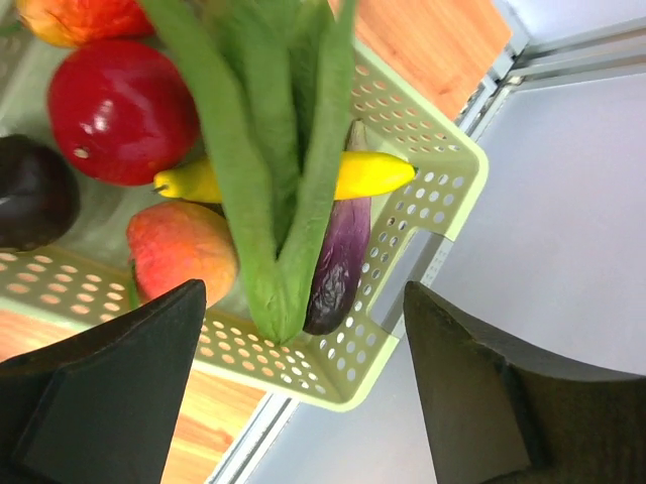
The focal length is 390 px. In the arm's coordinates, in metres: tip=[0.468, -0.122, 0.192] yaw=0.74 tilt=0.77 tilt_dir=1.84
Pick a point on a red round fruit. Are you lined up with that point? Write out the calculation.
Red round fruit: pixel (119, 101)
Going straight down, the gripper lands at: (248, 246)
Offset right in the picture ≈ -0.060 m
Offset up in the picture ≈ 0.078 m
Picture right, in the arm's axes = (cos(yaw), sin(yaw)) = (cos(0.74), sin(0.74)) = (0.738, 0.674)
Picture up, in the arm's axes = (-sin(yaw), cos(yaw)) = (-0.674, 0.738)
Move = offset right × picture right + offset up × picture up = -0.060 × (0.738, 0.674) + 0.078 × (-0.674, 0.738) = (-0.097, 0.017) m
New position = tip + move = (0.468, -0.122) + (-0.097, 0.017) = (0.371, -0.105) m
Length of the move = √((-0.097)² + 0.017²) = 0.098 m
Lined up (within 0.02 m)? 0.098 ≥ 0.02, so no
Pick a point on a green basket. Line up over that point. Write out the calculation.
Green basket: pixel (68, 282)
Going straight down, the gripper lands at: (248, 246)
Offset right in the picture ≈ -0.097 m
Offset up in the picture ≈ -0.022 m
Picture right, in the arm's axes = (cos(yaw), sin(yaw)) = (cos(0.74), sin(0.74)) = (0.738, 0.674)
Picture up, in the arm's axes = (-sin(yaw), cos(yaw)) = (-0.674, 0.738)
Move = offset right × picture right + offset up × picture up = -0.097 × (0.738, 0.674) + (-0.022) × (-0.674, 0.738) = (-0.057, -0.082) m
New position = tip + move = (0.468, -0.122) + (-0.057, -0.082) = (0.411, -0.204) m
Length of the move = √((-0.057)² + (-0.082)²) = 0.100 m
Lined up to begin with (within 0.02 m)? 0.100 ≥ 0.02, so no
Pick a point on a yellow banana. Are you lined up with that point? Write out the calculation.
Yellow banana: pixel (368, 173)
Going straight down, the gripper lands at: (248, 246)
Offset right in the picture ≈ 0.087 m
Offset up in the picture ≈ 0.040 m
Picture right, in the arm's axes = (cos(yaw), sin(yaw)) = (cos(0.74), sin(0.74)) = (0.738, 0.674)
Picture up, in the arm's axes = (-sin(yaw), cos(yaw)) = (-0.674, 0.738)
Move = offset right × picture right + offset up × picture up = 0.087 × (0.738, 0.674) + 0.040 × (-0.674, 0.738) = (0.037, 0.088) m
New position = tip + move = (0.468, -0.122) + (0.037, 0.088) = (0.505, -0.034) m
Length of the move = √(0.037² + 0.088²) = 0.095 m
Lined up (within 0.02 m)? 0.095 ≥ 0.02, so no
